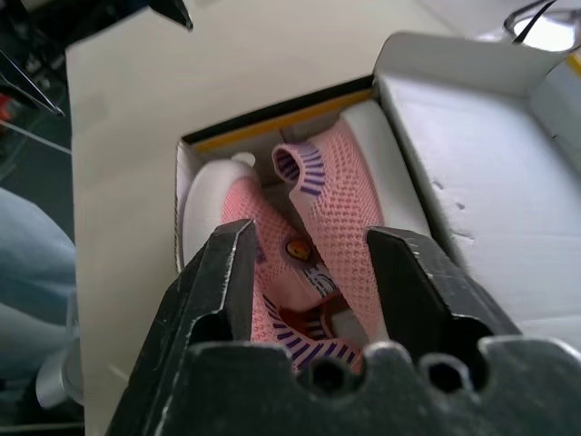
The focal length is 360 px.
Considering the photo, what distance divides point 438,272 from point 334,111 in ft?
0.532

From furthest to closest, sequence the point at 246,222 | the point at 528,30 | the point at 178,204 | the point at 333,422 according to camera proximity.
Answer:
the point at 528,30 > the point at 178,204 > the point at 246,222 > the point at 333,422

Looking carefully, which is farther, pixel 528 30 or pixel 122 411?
pixel 528 30

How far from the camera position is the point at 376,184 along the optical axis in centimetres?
17.0

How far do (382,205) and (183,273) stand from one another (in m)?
0.115

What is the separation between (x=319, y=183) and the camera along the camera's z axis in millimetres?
183

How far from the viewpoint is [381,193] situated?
167 millimetres

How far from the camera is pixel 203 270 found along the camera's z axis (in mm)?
70

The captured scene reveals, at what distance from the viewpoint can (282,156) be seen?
20.8 cm

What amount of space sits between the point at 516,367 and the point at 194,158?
0.197 m

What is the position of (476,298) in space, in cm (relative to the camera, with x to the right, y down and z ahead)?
(3.4, 1.4, 6.3)

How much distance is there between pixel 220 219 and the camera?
0.590 feet

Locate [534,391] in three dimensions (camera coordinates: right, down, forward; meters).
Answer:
(0.035, 0.025, 0.051)

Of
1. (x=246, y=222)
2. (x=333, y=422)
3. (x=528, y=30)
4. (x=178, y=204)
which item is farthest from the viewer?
(x=528, y=30)

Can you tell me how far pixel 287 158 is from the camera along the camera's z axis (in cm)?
20.8

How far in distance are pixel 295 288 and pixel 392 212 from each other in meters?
0.066

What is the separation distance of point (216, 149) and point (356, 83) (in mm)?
93

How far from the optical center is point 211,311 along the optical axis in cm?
6.1

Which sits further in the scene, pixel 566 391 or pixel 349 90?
pixel 349 90

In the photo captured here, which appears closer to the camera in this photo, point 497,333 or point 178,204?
point 497,333

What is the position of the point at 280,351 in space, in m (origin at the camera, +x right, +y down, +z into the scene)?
(-0.001, 0.022, 0.059)

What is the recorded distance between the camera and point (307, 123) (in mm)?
220
